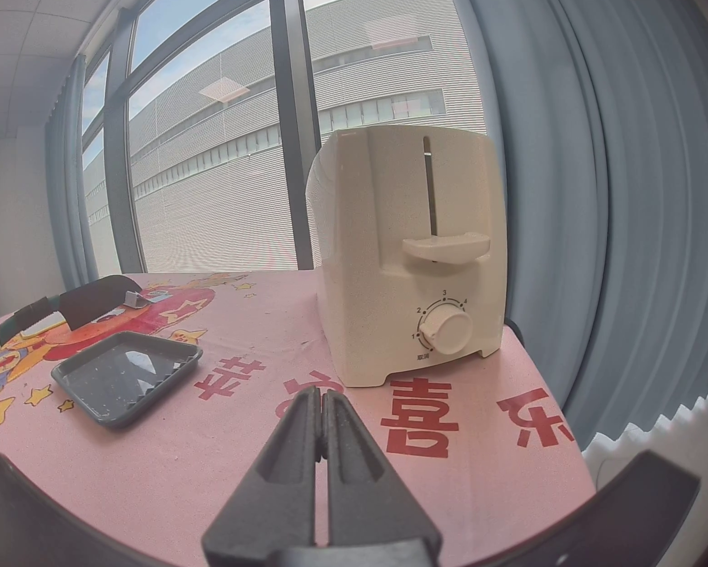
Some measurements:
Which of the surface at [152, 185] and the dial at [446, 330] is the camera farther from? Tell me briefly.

That would be the surface at [152, 185].

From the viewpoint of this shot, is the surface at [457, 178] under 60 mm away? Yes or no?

no

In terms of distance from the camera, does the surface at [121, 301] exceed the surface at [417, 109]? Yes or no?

no

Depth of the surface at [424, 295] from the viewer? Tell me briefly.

That's 138 mm.

